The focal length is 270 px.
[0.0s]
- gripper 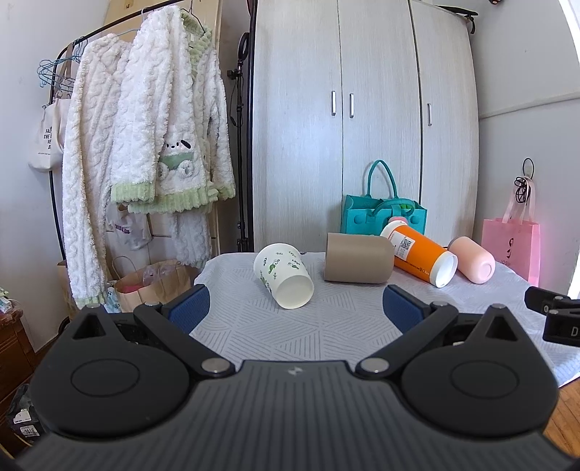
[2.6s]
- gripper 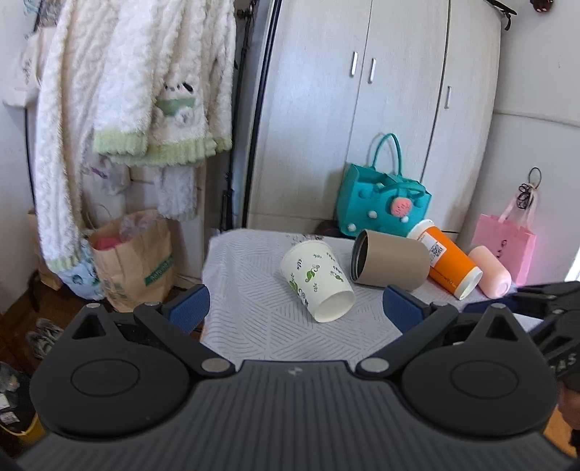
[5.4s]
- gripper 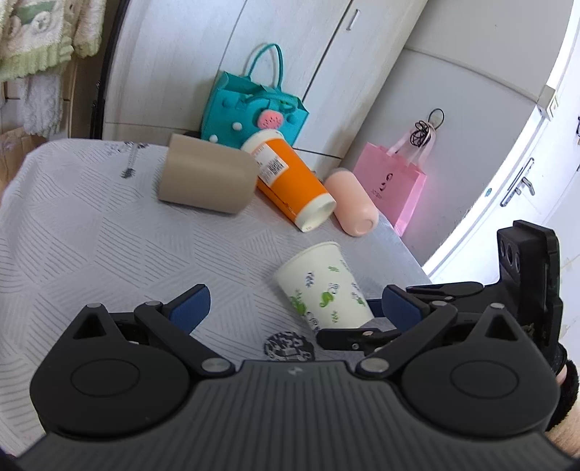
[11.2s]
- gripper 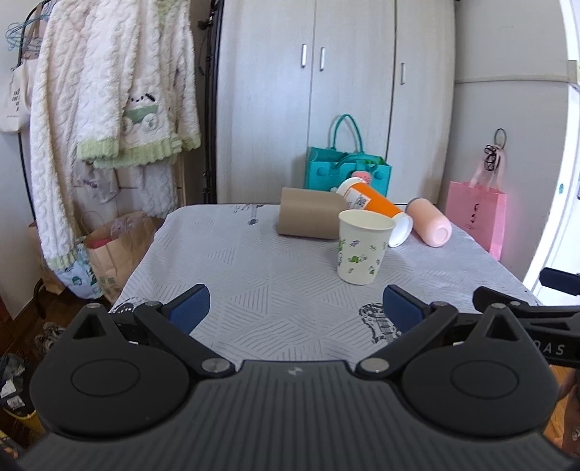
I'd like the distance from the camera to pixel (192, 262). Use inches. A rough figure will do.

14 inches

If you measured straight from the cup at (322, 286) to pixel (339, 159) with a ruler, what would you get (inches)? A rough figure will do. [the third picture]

44 inches

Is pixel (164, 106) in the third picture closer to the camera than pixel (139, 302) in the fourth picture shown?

No

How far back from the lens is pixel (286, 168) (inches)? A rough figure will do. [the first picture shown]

40 inches

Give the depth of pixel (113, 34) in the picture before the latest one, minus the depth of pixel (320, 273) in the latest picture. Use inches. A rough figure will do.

7 inches

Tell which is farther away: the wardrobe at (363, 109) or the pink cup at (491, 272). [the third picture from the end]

The wardrobe

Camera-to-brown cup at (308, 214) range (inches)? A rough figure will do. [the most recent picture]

16 inches

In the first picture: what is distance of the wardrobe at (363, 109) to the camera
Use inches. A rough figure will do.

38 inches

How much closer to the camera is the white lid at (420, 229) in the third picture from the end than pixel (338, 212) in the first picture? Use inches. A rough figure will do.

25 inches

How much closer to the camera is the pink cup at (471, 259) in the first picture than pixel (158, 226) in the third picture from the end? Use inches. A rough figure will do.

20 inches

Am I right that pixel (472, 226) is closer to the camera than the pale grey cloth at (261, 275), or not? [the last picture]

No

